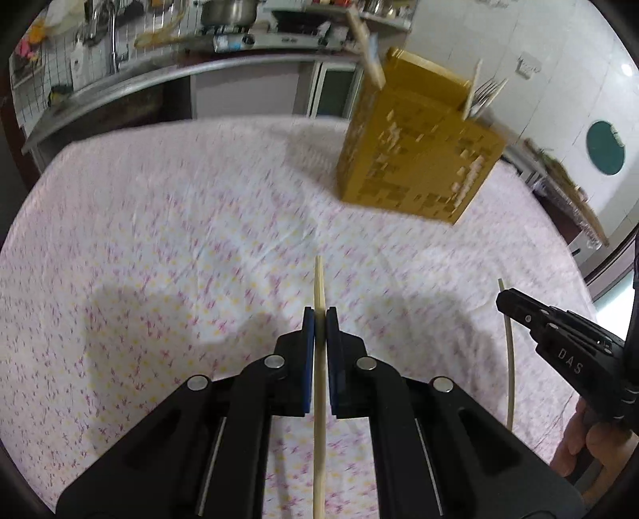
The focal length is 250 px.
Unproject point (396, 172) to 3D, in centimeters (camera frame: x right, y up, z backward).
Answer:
(7.4, 7.9, -22.1)

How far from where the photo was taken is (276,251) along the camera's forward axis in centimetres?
20.1

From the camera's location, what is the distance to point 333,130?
345 mm

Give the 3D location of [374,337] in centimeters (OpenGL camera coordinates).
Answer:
(4.1, -6.2, -17.3)

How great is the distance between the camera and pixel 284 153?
0.924 ft

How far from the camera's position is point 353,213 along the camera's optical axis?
24.6 centimetres

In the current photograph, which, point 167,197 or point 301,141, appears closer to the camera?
point 167,197

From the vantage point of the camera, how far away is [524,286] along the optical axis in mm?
242

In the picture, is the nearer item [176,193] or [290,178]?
[176,193]

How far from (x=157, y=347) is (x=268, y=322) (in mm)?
84

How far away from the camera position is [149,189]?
210mm

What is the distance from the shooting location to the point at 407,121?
17.7cm

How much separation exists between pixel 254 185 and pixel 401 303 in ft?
0.589

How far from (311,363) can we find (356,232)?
16.3 cm

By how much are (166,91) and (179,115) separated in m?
0.122

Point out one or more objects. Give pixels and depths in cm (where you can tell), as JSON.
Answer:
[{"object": "white tiled wall", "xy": [538, 60]}, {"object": "pale chopstick", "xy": [319, 279], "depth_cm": 13.3}, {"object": "yellow perforated utensil holder", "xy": [415, 159], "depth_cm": 20.7}, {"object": "pot", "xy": [227, 12]}, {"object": "kitchen counter", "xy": [159, 76], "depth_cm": 47.7}]

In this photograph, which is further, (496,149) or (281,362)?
(496,149)

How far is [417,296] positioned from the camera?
20.2 centimetres
